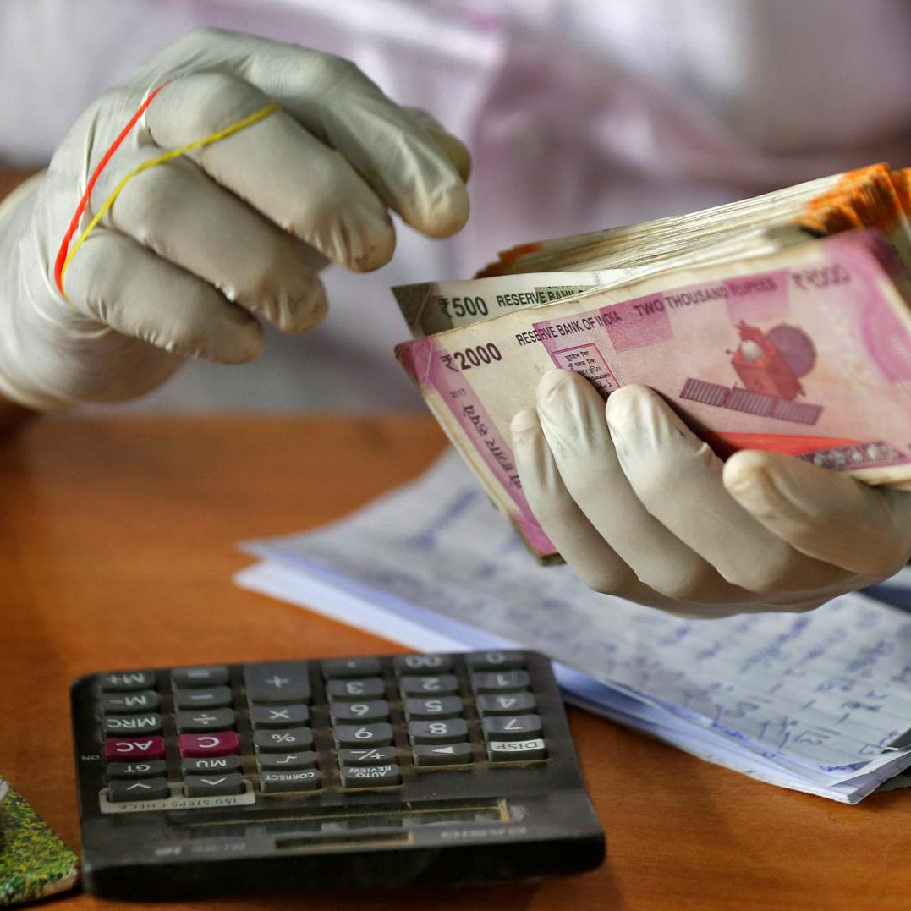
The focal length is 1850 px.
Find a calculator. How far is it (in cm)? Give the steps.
Location: (326, 776)
Endpoints: (79, 781), (578, 769)
Span in the image = √((578 - 79)² + (781 - 769)²) = 499 px
True span ≈ 13.1 cm
Depth = focal length · true span / span in the image = 1850 · 13.1 / 499 = 48.6 cm
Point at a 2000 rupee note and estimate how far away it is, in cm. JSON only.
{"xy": [731, 367], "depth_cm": 48.0}
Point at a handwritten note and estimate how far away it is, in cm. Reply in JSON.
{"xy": [647, 650], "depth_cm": 58.6}
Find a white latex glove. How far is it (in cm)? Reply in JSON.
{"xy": [202, 220], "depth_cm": 53.0}
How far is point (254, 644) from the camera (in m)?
0.599
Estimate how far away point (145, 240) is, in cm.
53.3
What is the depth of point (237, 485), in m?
0.743
